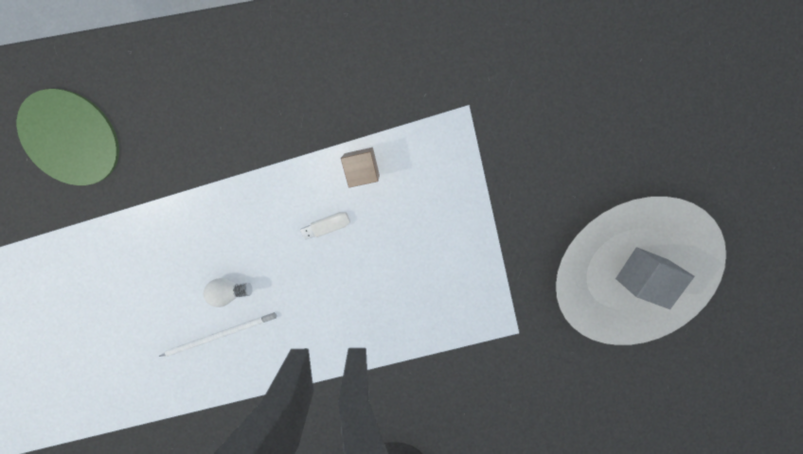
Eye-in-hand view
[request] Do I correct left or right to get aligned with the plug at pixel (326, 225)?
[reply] Left.
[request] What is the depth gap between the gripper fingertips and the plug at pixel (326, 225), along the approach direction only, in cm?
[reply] 25.6cm.
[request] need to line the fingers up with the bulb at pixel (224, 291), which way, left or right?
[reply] Left.
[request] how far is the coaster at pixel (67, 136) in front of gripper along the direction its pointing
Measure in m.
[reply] 0.263m.
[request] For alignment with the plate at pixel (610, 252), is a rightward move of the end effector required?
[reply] Yes.
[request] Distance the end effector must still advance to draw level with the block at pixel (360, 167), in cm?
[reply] 23.8cm.
